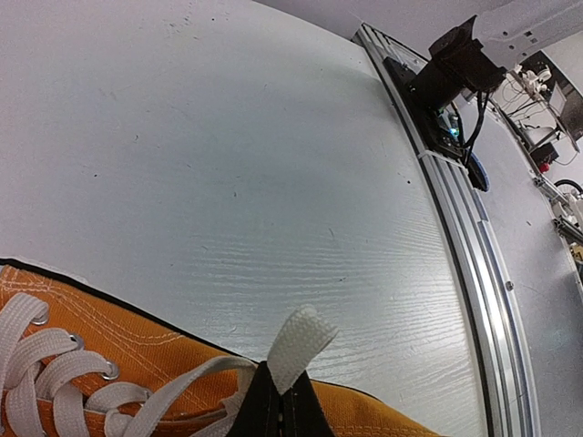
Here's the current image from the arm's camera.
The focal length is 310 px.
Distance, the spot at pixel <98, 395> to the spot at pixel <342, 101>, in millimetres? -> Roughly 338 millimetres in a straight line.
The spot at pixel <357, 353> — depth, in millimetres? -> About 181 millimetres from the camera.
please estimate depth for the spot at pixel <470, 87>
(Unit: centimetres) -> 33.7 centimetres or so.
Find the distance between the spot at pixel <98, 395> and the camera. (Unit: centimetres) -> 7.4 centimetres.
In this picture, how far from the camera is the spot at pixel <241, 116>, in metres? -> Depth: 0.244 metres.
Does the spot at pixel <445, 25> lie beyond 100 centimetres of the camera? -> Nope.
